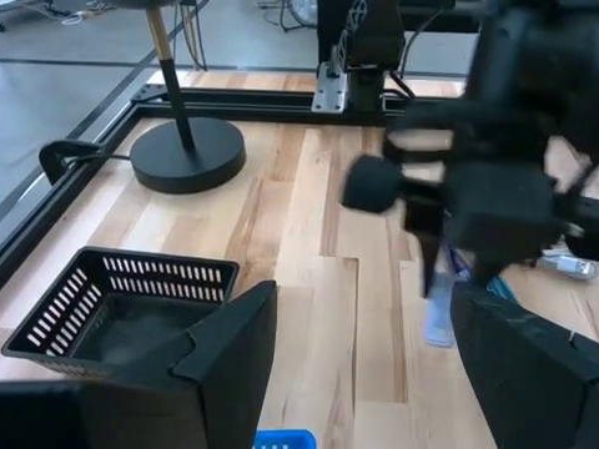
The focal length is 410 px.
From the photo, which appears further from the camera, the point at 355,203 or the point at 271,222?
the point at 271,222

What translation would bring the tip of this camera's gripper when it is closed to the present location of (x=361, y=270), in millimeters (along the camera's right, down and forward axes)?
(48, 28, 317)

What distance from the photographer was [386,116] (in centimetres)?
63.4

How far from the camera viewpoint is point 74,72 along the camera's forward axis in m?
2.90

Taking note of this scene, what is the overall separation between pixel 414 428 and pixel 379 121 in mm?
463

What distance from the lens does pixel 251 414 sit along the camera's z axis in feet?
0.28

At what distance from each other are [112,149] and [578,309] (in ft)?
2.06

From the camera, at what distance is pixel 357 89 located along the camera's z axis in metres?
0.61

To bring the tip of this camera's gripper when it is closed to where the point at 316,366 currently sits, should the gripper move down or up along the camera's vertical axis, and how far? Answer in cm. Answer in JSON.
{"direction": "down", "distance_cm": 10.3}

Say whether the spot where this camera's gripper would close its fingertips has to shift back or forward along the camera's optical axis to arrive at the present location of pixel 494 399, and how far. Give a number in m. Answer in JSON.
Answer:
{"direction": "back", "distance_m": 0.028}

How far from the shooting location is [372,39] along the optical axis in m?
0.54

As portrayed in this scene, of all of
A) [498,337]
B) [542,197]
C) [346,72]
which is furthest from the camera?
[346,72]

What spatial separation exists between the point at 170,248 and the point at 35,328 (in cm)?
15.2

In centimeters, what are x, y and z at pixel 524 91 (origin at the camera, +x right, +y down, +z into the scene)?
(11.6, -6.9, 20.0)

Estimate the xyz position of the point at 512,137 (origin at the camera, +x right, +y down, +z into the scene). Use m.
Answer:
(0.120, -0.049, 0.219)

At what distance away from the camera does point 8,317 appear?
407 millimetres

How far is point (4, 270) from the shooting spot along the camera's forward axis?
1.441 feet

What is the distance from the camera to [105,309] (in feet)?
1.32

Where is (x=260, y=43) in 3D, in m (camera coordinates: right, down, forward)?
(-0.274, -1.290, 2.904)

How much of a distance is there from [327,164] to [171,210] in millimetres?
217

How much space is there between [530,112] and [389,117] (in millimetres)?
438

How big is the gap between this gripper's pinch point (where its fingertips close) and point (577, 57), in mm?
142

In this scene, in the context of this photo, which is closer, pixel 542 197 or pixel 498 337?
pixel 498 337

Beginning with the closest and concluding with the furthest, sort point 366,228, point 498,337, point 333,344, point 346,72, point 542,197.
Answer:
point 498,337, point 542,197, point 333,344, point 366,228, point 346,72

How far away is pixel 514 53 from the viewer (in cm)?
20.2

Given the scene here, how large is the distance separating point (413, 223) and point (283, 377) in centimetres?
17.5

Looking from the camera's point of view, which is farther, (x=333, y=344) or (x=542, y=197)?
(x=333, y=344)
